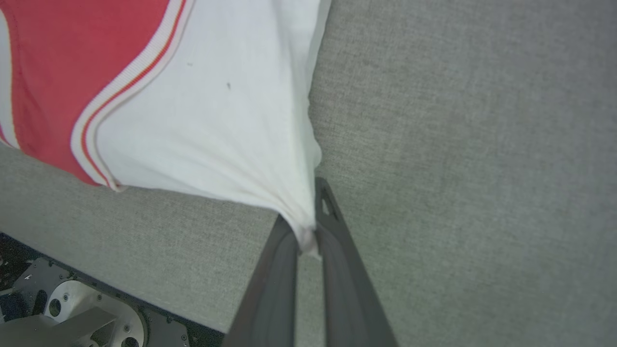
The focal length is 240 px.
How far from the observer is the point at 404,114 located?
116 mm

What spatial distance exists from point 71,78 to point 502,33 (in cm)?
23.6

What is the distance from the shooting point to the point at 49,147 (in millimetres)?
126

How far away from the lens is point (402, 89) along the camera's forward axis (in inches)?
4.61

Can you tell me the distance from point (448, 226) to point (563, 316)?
0.077m

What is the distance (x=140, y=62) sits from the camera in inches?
4.79

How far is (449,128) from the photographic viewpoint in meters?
0.115

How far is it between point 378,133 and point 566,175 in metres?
0.097

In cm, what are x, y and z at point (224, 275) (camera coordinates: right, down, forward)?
(-4.4, 5.6, 12.3)

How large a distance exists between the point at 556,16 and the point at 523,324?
0.535 feet

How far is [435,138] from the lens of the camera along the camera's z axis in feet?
0.377

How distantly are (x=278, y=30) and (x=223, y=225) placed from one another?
0.334 feet

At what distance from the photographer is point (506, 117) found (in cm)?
11.4

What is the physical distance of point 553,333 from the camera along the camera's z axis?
0.361 feet

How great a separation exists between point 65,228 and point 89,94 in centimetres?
7.8

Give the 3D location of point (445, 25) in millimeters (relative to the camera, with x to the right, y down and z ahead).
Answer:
(71, -75, 118)

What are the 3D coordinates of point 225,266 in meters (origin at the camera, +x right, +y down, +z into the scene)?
(-0.043, 0.050, 0.123)

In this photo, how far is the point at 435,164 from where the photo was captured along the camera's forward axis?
11.4 centimetres
